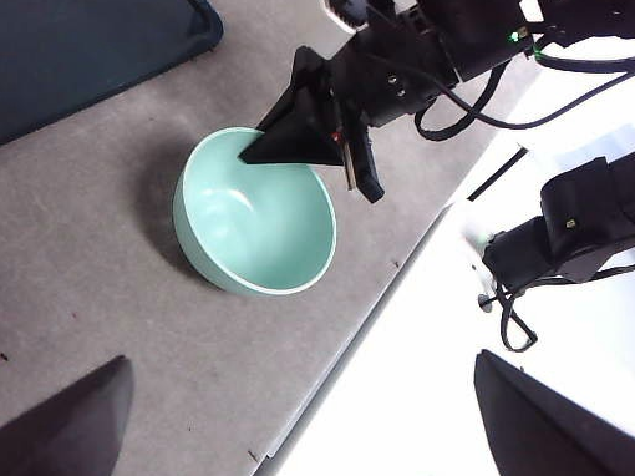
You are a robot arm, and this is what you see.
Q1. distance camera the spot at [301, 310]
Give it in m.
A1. Relative to the camera, the spot at [301, 310] sits at a depth of 0.432m.

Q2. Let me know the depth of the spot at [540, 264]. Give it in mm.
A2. The camera is separated from the spot at [540, 264] by 537mm.

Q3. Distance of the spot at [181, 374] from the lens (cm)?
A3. The distance between the lens and the spot at [181, 374] is 35.7cm.

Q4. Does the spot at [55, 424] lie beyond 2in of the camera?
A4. Yep

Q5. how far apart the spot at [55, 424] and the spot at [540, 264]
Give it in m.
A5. Measured point to point, the spot at [55, 424] and the spot at [540, 264] are 0.512m apart.

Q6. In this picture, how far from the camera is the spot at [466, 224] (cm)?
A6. From the viewpoint of this photo, the spot at [466, 224] is 59.8cm away.

